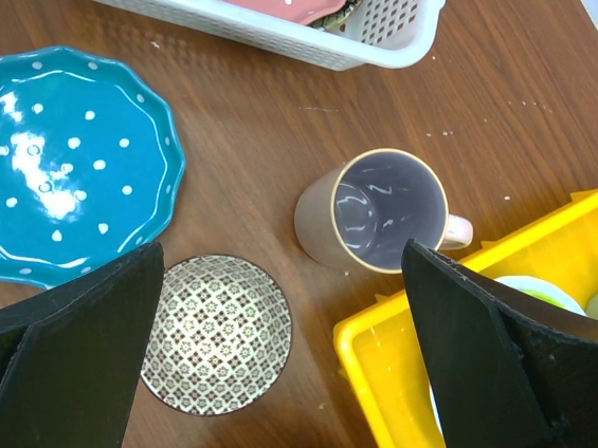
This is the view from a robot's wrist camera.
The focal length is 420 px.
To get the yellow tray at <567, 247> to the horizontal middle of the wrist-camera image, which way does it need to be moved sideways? Left
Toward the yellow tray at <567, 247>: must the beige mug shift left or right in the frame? Right
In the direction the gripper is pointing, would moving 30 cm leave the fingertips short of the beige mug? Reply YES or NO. NO
